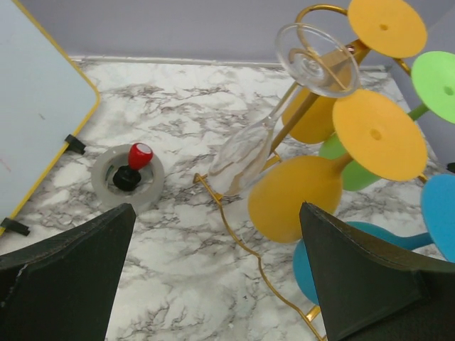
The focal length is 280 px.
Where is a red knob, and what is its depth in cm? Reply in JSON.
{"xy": [141, 154], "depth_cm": 41.8}
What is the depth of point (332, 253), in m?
0.105
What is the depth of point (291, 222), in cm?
27.5
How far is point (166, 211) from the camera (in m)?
0.471
